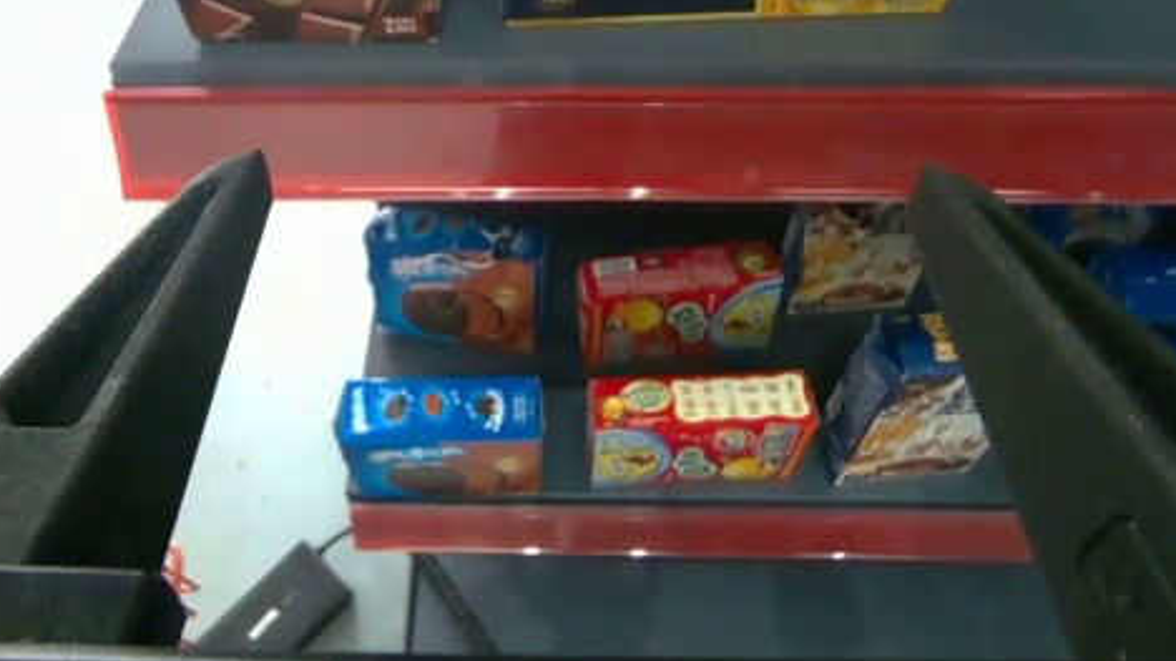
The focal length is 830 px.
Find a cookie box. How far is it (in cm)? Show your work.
Position in the image: (714, 426)
Edges: (592, 434), (818, 424)
Span in pixels = √((818 - 592)² + (434 - 424)²) = 226 px
Physical span ≈ 14.7 cm
Depth = focal length · physical span / span in pixels = 830 · 14.7 / 226 = 54.0 cm
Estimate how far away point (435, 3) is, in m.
0.271
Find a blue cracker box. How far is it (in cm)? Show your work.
Position in the image: (441, 438)
Edges: (340, 440), (541, 435)
Span in pixels = √((541 - 340)² + (440 - 435)²) = 201 px
Physical span ≈ 12.8 cm
Depth = focal length · physical span / span in pixels = 830 · 12.8 / 201 = 52.9 cm
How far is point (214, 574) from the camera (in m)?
1.026
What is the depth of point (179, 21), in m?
0.291
